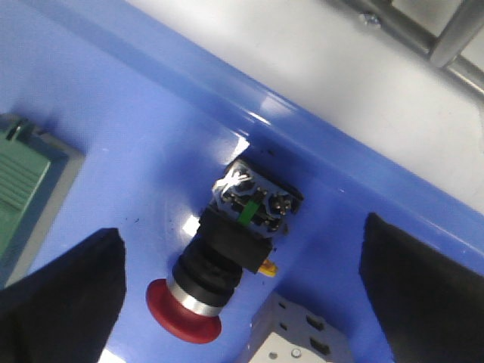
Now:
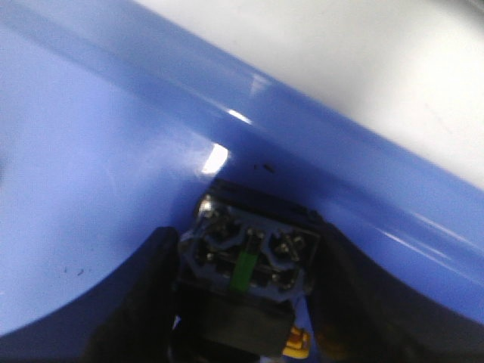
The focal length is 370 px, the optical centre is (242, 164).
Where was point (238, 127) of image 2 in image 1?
[256, 124]
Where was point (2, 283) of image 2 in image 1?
[84, 227]
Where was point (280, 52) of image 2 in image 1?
[286, 76]
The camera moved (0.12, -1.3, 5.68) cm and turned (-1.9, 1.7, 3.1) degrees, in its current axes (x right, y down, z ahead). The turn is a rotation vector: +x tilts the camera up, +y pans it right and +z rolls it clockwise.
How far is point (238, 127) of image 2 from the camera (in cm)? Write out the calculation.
Same point in image 1: (256, 124)
Lens distortion: small
With the camera's turn undone = (256, 124) rotated by (1.9, -1.7, -3.1) degrees = (243, 111)
Disparity in y = 111 - 127 = -16 px
Pixels from centre = 111 - 164 = -53 px
Depth = (focal length * move down - pixels from centre * move ahead) / disparity = (370 * (-1.3) - (-53) * 5.68) / (-16) = (-481 - (-301.04)) / (-16) = -179.96 / (-16) = 11.2 cm
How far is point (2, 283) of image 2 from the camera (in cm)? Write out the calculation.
Same point in image 1: (84, 227)
Lens distortion: small
With the camera's turn undone = (84, 227) rotated by (1.9, -1.7, -3.1) degrees = (75, 224)
Disparity in x = 75 - 2 = 73 px
Pixels from centre = 75 - 242 = -167 px
Depth = (focal length * move right - pixels from centre * move ahead) / disparity = (370 * 0.12 - (-167) * 5.68) / 73 = (44.4 - (-948.56)) / 73 = 992.96 / 73 = 13.6 cm
